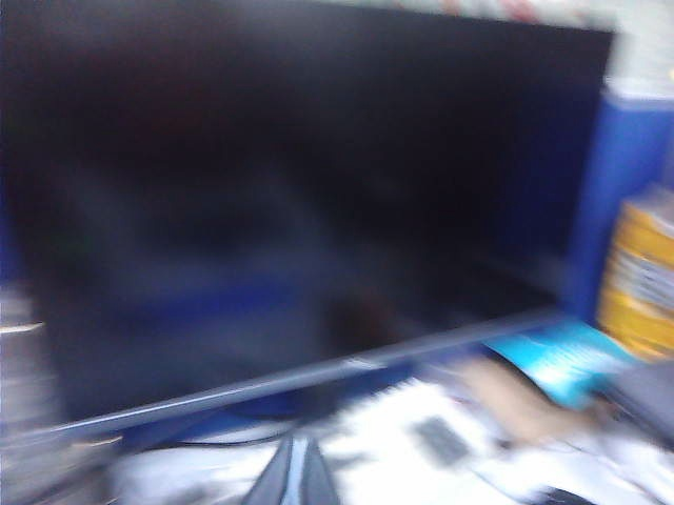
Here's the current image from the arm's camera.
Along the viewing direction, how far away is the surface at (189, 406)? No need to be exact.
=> 0.45m
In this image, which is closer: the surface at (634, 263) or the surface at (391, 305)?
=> the surface at (391, 305)
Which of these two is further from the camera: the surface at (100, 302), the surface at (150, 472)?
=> the surface at (150, 472)
